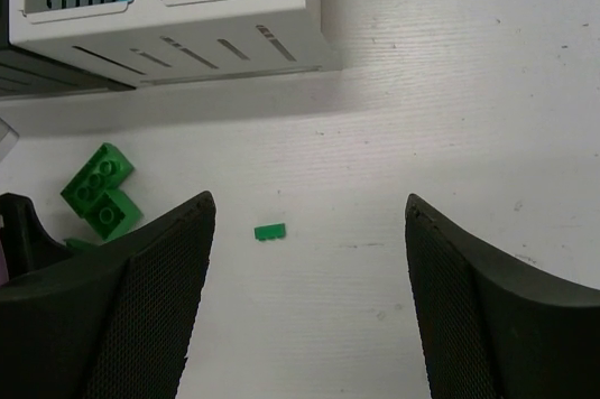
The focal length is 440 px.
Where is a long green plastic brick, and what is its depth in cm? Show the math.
Position in the image: (108, 168)
Edge pixels: (83, 167), (106, 190)
Size in pixels = sqrt((106 - 83)^2 + (190 - 167)^2) = 33 px
True size ≈ 3.0 cm
Distance = focal length * true size / size in pixels = 440 * 3.0 / 33 = 40.0 cm
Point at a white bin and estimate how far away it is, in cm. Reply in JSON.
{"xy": [181, 31], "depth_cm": 26.1}
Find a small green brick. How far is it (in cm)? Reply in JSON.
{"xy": [273, 232], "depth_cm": 35.9}
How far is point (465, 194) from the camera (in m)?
0.34
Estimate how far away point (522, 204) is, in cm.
32.9
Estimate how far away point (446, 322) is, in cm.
9.7
